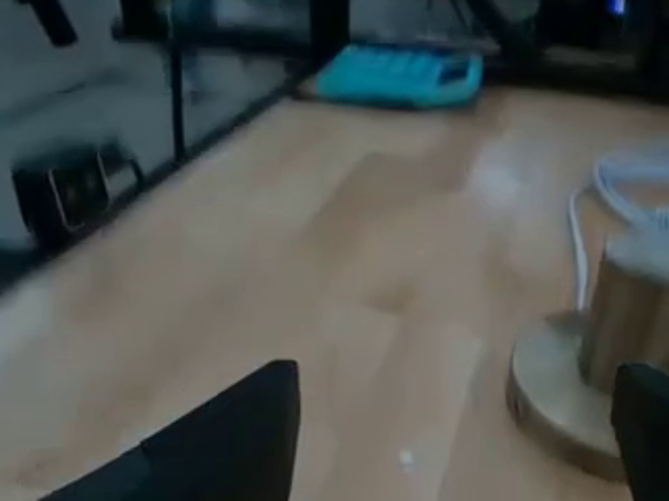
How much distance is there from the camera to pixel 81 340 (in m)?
0.340

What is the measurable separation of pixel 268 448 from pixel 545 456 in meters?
0.211

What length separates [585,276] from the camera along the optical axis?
0.385m

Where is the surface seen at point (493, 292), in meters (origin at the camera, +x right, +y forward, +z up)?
(0.090, 0.373, -0.024)

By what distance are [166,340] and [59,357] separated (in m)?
0.049

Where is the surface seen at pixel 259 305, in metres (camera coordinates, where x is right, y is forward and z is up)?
(-0.039, 0.365, -0.030)

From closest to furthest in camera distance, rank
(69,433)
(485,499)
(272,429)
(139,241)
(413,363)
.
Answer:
(272,429) → (485,499) → (69,433) → (413,363) → (139,241)

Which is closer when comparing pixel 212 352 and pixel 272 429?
pixel 272 429

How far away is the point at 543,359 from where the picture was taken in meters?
0.299

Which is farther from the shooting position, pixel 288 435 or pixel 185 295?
pixel 185 295

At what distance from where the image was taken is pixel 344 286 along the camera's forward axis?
1.243ft

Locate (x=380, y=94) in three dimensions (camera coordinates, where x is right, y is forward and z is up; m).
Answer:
(0.044, 0.637, 0.146)

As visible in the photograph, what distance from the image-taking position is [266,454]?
0.276 ft

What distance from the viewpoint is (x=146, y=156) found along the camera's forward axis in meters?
0.544

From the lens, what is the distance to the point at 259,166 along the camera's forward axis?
20.66 inches

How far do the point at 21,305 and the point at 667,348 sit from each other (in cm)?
31.5

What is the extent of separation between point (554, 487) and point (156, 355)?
19.1cm

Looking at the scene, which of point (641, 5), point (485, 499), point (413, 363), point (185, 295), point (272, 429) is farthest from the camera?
point (641, 5)

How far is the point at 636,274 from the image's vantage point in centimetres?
24.7

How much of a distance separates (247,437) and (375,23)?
770 millimetres

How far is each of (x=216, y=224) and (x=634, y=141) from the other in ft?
1.220

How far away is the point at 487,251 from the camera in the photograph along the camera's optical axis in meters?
0.413

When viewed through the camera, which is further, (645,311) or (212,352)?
(212,352)
